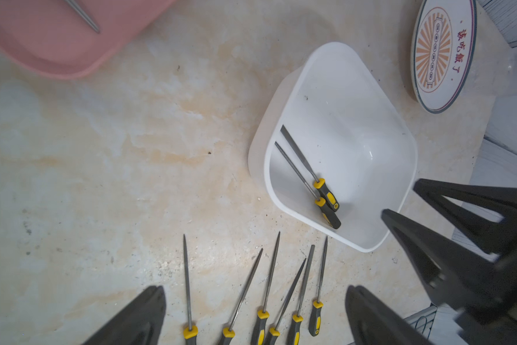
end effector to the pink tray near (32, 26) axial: 11 cm
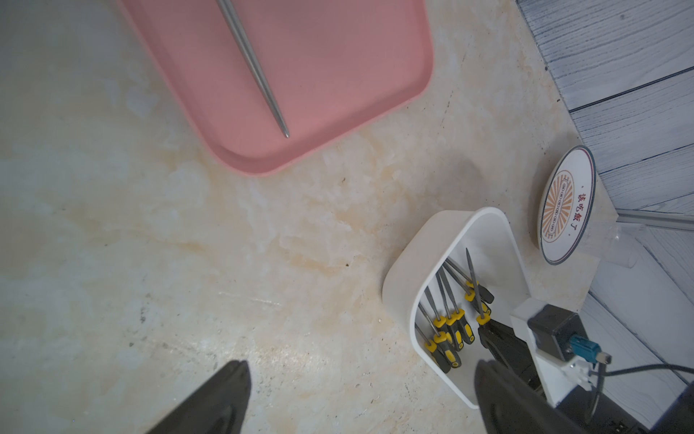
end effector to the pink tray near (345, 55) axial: 18 cm
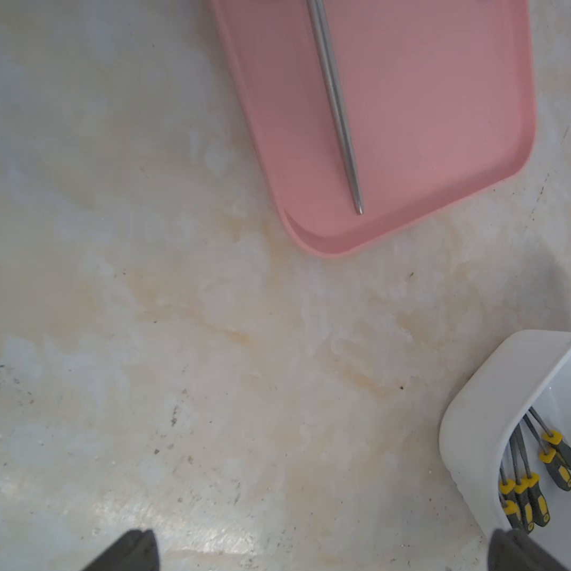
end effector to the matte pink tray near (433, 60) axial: 22 cm
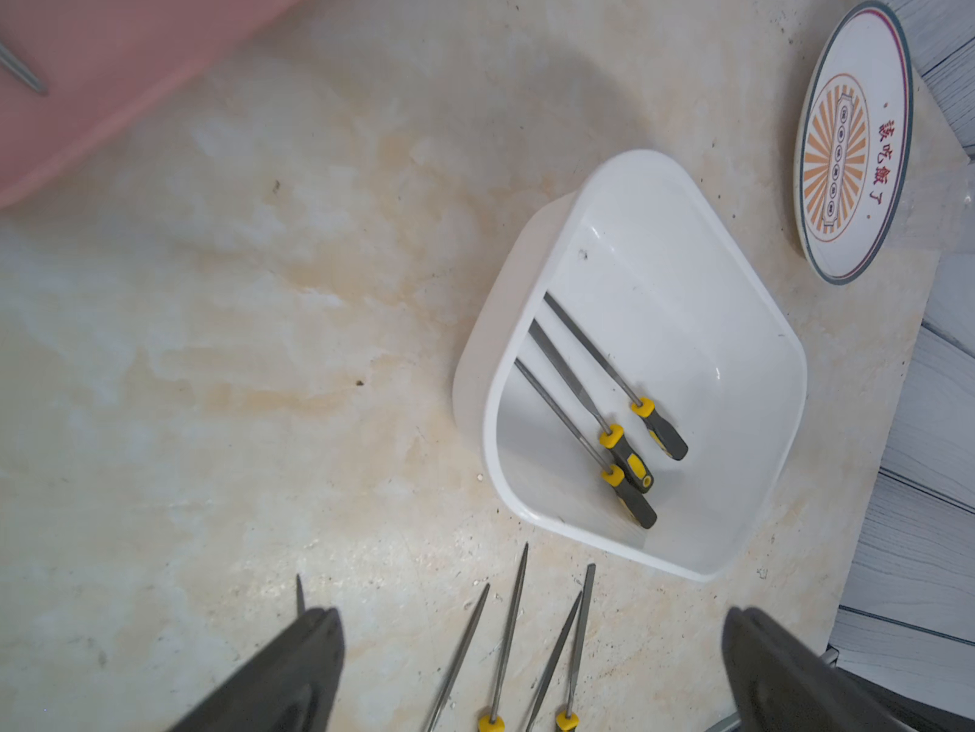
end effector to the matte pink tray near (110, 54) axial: 9 cm
